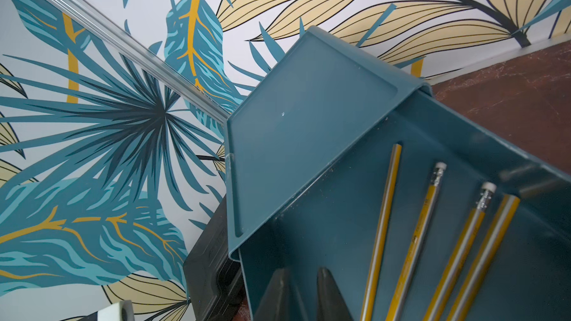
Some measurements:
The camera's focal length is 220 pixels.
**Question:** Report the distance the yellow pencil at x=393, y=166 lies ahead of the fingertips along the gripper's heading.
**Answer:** 10.7 cm.

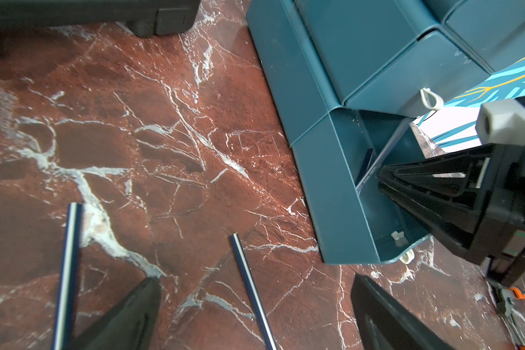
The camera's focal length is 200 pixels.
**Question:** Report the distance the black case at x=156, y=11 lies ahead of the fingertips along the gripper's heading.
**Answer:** 15.8 cm.

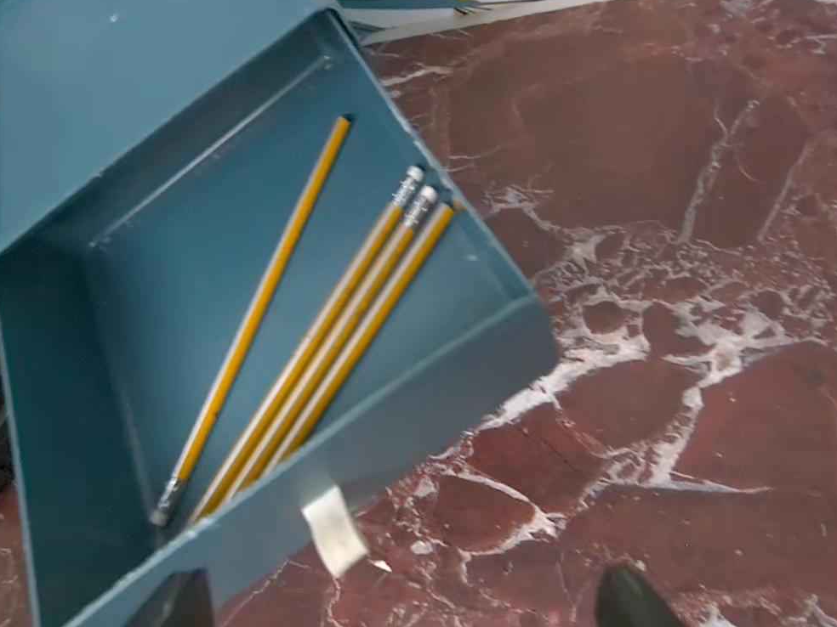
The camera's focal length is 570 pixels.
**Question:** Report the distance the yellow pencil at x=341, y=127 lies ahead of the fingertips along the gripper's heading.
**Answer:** 21.9 cm.

